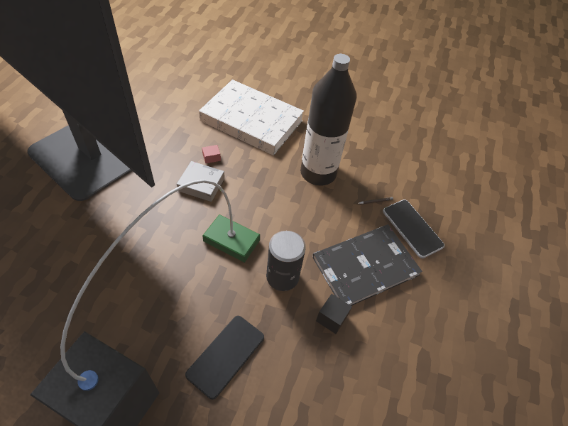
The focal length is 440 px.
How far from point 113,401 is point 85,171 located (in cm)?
56.9

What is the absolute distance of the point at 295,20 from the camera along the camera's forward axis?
144.2cm

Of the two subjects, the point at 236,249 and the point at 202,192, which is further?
the point at 202,192

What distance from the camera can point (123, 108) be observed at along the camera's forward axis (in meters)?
0.680

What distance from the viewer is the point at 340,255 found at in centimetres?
91.0

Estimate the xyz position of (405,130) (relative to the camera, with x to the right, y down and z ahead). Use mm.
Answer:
(321, -218, 1172)

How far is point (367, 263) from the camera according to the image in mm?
903

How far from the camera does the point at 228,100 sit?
1.138m

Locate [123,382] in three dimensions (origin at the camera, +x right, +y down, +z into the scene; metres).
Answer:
(-0.224, 0.236, 0.618)

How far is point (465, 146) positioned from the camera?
3.779 ft

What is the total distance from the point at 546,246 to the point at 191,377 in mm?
798

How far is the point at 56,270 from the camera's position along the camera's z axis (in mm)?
861

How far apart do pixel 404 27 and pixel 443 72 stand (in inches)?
9.74

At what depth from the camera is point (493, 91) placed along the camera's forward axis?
1.300 m

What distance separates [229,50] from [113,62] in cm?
77.0

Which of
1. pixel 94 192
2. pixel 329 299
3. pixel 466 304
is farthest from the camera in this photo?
pixel 94 192

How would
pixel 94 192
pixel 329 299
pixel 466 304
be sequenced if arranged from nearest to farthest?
pixel 329 299 → pixel 466 304 → pixel 94 192

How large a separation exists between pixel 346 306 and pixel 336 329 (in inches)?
1.83

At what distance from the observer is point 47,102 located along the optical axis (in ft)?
3.717

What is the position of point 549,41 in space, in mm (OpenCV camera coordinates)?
(888, -573, 1483)

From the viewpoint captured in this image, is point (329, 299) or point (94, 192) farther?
point (94, 192)

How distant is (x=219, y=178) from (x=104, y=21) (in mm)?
473
